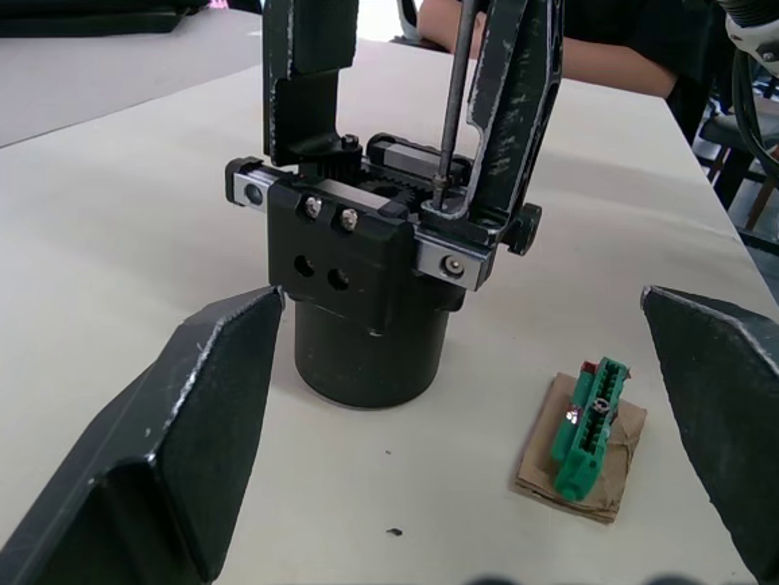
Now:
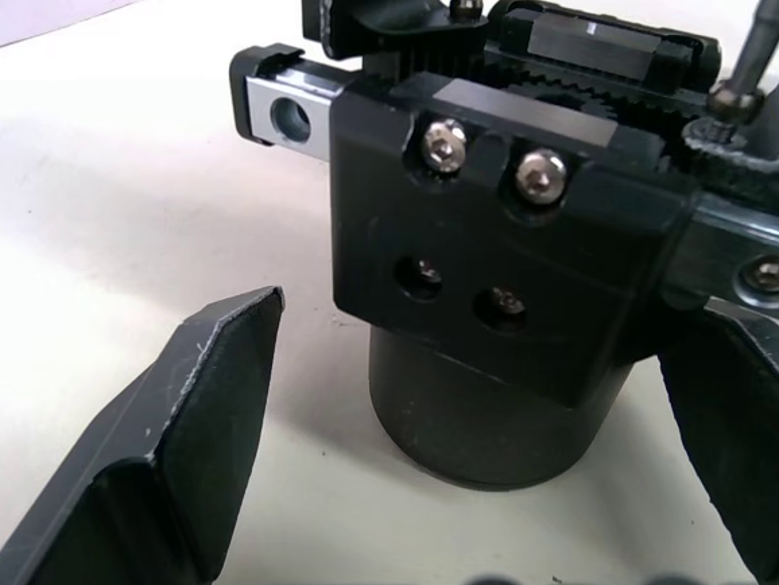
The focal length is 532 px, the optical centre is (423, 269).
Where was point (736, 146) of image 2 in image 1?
[441, 208]
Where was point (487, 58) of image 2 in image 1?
[362, 166]
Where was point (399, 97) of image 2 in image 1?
[297, 186]
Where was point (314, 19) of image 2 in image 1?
[267, 148]
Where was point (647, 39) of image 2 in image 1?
[438, 160]
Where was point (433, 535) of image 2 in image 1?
[322, 428]
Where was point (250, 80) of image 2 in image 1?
[235, 174]
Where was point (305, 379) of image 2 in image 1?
hidden
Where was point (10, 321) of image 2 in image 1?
[76, 310]
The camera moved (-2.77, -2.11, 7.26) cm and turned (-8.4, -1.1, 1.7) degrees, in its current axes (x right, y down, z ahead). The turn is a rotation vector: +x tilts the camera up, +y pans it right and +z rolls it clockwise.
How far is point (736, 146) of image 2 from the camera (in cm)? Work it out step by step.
Match in image 1: (441, 208)
Lens distortion: small
Corrected for the turn = (441, 208) rotated by (8.4, 1.1, -1.7) degrees = (449, 126)
Parallax in x = 449 - 736 = -287 px
Pixels from centre = 449 - 423 = 26 px
Depth = (focal length * move right - pixels from centre * move ahead) / parallax = (532 * (-2.77) - 26 * 7.26) / (-287) = (-1473.64 - 188.76) / (-287) = -1662.4 / (-287) = 5.8 cm
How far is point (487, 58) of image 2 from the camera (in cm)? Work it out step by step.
Match in image 1: (362, 166)
Lens distortion: small
Corrected for the turn = (362, 166) rotated by (8.4, 1.1, -1.7) degrees = (366, 84)
Parallax in x = 366 - 487 = -121 px
Pixels from centre = 366 - 423 = -57 px
Depth = (focal length * move right - pixels from centre * move ahead) / parallax = (532 * (-2.77) - (-57) * 7.26) / (-121) = (-1473.64 - (-413.82)) / (-121) = -1059.82 / (-121) = 8.8 cm
